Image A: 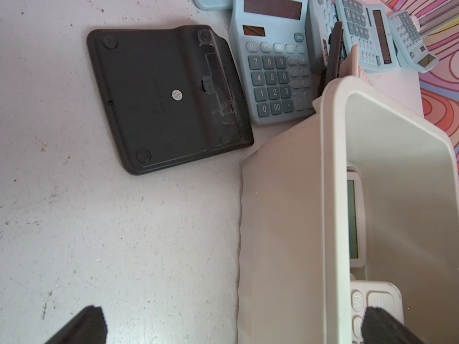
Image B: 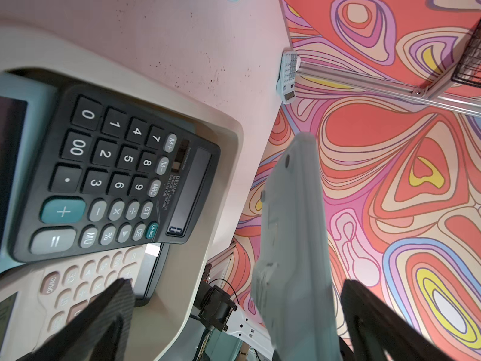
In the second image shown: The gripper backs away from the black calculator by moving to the right.
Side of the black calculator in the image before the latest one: left.
